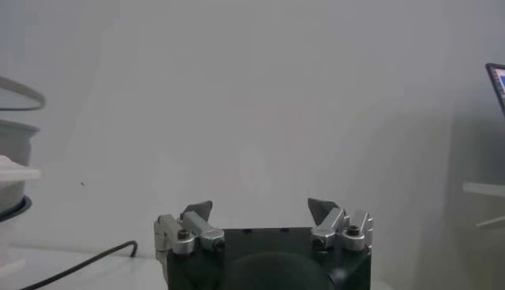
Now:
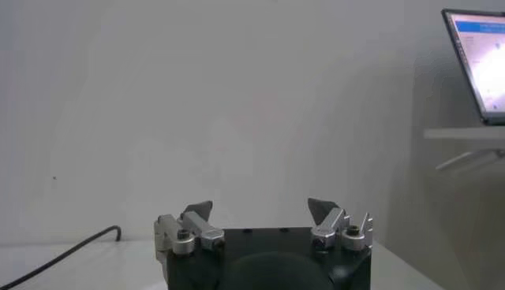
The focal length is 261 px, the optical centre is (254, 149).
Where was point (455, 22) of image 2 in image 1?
[500, 76]
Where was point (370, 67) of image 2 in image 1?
[408, 113]
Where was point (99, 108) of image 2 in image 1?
[138, 122]
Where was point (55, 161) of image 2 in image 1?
[88, 168]
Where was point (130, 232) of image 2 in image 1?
[146, 249]
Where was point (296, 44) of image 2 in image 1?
[335, 83]
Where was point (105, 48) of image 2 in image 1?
[153, 68]
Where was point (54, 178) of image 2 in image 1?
[84, 184]
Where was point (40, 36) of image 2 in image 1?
[98, 52]
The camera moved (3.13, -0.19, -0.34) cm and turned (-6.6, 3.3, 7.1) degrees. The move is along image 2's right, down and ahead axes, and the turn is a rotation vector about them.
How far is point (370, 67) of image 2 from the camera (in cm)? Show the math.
Match in image 1: (408, 113)
Lens distortion: small
Without the rotation = (408, 113) rotated by (6.6, -3.3, -7.1) degrees = (385, 65)
Parallax in x = 385 - 370 = 15 px
Pixels from centre = 385 - 254 = 131 px
Depth = (focal length × move right - pixels from centre × move ahead) / parallax = (261 × 3.13 - 131 × (-0.34)) / 15 = (816.93 - (-44.54)) / 15 = 861.47 / 15 = 57.4 cm
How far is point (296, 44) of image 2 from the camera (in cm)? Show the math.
Match in image 1: (335, 83)
Lens distortion: small
Without the rotation = (335, 83) rotated by (6.6, -3.3, -7.1) degrees = (311, 42)
Parallax in x = 311 - 296 = 15 px
Pixels from centre = 311 - 254 = 57 px
Depth = (focal length × move right - pixels from centre × move ahead) / parallax = (261 × 3.13 - 57 × (-0.34)) / 15 = (816.93 - (-19.38)) / 15 = 836.31 / 15 = 55.8 cm
